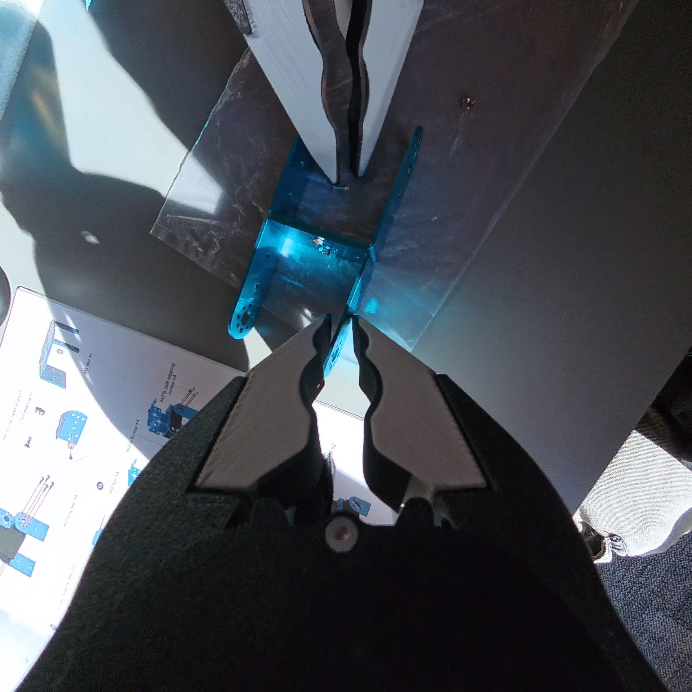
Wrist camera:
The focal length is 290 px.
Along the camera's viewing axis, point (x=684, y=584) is 0.78 m out.
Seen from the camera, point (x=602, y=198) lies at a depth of 0.14 m.
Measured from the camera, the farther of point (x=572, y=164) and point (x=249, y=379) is point (x=572, y=164).
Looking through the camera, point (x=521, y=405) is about 0.15 m away.
